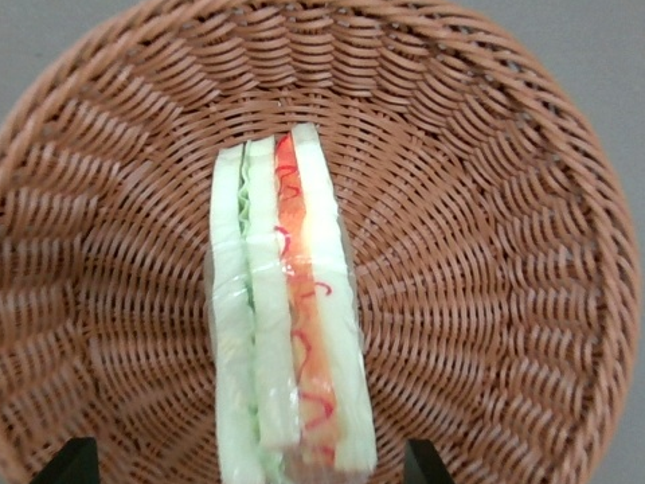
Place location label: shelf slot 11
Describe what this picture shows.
A wrapped sandwich with white bread and green and orange-red layers lies in a round brown woven basket on a grey surface, with two dark gripper tips at the bottom edge.

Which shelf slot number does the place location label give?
The label gives shelf slot 11.

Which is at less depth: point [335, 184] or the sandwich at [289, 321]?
the sandwich at [289, 321]

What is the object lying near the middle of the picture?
It is a sandwich in clear wrapping.

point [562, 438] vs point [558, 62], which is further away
point [558, 62]

